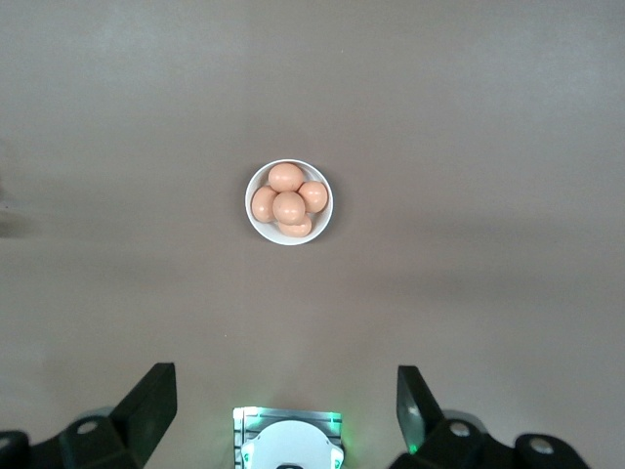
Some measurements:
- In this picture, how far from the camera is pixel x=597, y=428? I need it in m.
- 0.673 m
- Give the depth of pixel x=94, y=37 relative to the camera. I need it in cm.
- 50.2 cm
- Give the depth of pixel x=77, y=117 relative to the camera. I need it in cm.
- 53.4 cm
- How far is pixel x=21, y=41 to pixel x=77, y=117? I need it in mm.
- 113 mm
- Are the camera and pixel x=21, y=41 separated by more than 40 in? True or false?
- false
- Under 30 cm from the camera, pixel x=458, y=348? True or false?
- false
